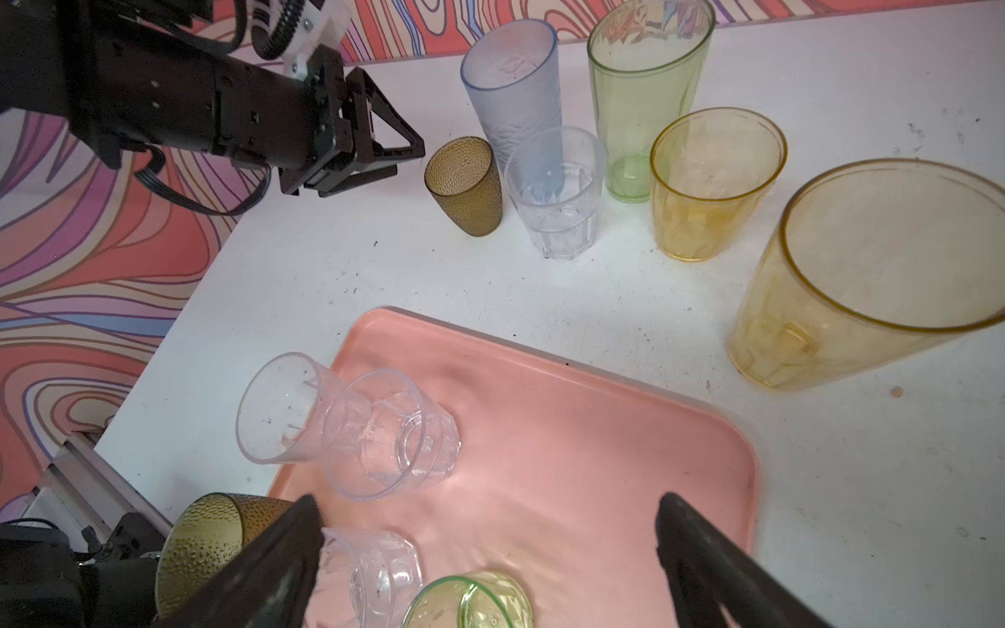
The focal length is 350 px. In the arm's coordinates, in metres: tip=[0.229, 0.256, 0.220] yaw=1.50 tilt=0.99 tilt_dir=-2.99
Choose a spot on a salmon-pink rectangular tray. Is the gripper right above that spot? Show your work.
Salmon-pink rectangular tray: pixel (598, 435)
Where the gripper would land: (567, 512)
Gap right in the picture ≈ 0.031 m
Gap up in the picture ≈ 0.050 m
Picture right, in the arm's axes = (cos(yaw), sin(yaw)) = (cos(1.50), sin(1.50)) = (0.071, 0.997)
Picture up, in the arm's axes = (-sin(yaw), cos(yaw)) = (-0.997, 0.071)
Move = gap right × picture right + gap up × picture up = 0.031 × (0.071, 0.997) + 0.050 × (-0.997, 0.071) = (-0.048, 0.034) m
New position = tip + move = (0.229, 0.256) + (-0.048, 0.034) = (0.181, 0.290) m
Length of the move = √((-0.048)² + 0.034²) = 0.059 m
Lined up (within 0.02 m)? 0.059 ≥ 0.02, so no
